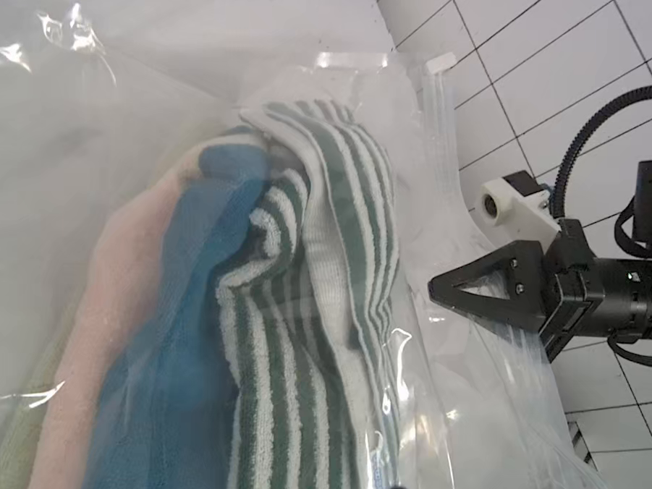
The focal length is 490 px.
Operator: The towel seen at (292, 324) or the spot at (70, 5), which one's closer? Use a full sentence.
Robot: Of the towel seen at (292, 324) and the spot at (70, 5), the one nearer the lens is the towel seen at (292, 324).
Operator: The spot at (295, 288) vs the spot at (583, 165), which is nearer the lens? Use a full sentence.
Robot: Comparing how far the spot at (295, 288) and the spot at (583, 165) are from the camera, the nearer is the spot at (295, 288).
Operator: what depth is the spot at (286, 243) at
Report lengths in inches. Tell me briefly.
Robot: The spot at (286, 243) is at a depth of 9.5 inches.
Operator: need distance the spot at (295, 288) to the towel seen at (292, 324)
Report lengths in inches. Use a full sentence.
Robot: The actual distance between the spot at (295, 288) and the towel seen at (292, 324) is close to 0.7 inches.
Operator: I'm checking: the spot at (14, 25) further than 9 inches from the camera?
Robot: Yes.
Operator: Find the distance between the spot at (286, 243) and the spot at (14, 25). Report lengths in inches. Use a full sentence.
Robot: The spot at (286, 243) and the spot at (14, 25) sit about 10.2 inches from each other.
